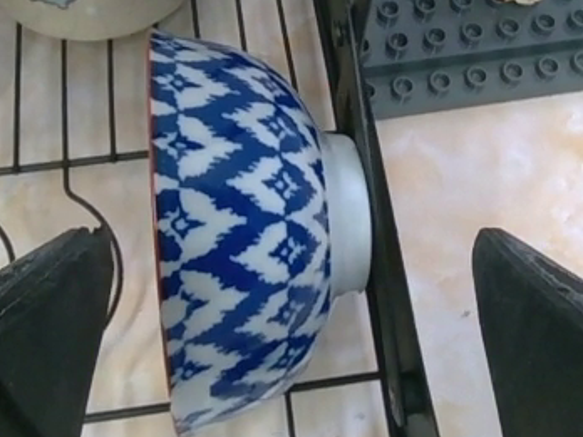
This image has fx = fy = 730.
<question>To slide the dark studded plate at x=483, y=32 to the horizontal centre of the photo, which way should it move, left or right?</question>
<answer>left</answer>
<question>If the dark studded plate at x=483, y=32 were pushed sideways toward the image's nearest edge, would it go left or right?</question>
<answer>right</answer>
